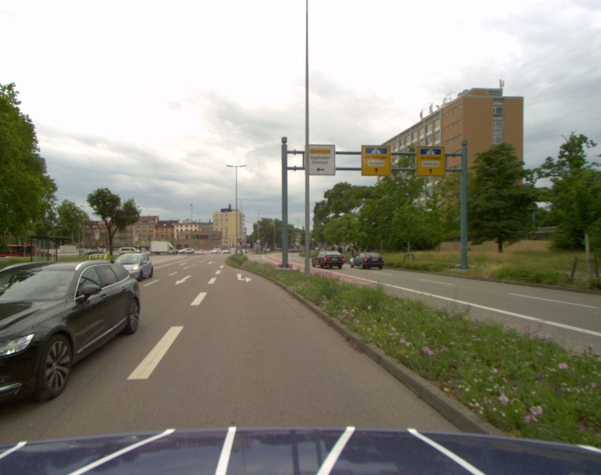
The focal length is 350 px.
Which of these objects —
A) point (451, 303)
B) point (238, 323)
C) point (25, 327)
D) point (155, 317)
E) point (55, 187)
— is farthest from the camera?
point (55, 187)

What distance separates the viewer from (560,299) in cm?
1358

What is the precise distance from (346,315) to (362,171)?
14.5m

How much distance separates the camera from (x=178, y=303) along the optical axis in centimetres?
1059

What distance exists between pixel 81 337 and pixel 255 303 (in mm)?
6689

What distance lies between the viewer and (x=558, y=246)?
40278 mm

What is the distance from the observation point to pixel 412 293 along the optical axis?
44.4ft

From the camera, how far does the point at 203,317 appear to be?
27.8 feet

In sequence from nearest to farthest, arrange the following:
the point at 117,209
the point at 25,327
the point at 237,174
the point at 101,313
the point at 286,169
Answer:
the point at 25,327 < the point at 101,313 < the point at 286,169 < the point at 237,174 < the point at 117,209

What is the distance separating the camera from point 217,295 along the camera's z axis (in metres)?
12.5

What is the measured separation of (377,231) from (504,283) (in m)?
38.1

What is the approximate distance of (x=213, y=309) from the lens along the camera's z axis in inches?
374

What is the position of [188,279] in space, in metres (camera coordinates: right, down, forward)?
(-6.37, 2.34, 18.47)

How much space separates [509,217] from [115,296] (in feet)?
124

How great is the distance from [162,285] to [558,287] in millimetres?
16661

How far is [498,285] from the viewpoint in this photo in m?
17.9

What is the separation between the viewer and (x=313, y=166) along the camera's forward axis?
20438 millimetres

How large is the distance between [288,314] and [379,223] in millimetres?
50226

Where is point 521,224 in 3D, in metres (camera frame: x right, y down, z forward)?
(19.07, -1.00, 36.28)

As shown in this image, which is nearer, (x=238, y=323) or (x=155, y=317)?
(x=238, y=323)

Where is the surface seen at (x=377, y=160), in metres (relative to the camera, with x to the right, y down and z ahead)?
(4.02, -4.32, 21.39)

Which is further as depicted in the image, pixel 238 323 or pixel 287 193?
pixel 287 193

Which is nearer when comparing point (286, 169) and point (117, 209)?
point (286, 169)
